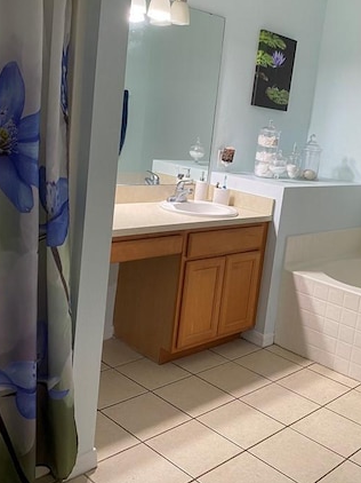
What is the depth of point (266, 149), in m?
3.55
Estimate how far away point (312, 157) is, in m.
3.93
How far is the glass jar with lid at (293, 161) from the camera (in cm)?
383.8
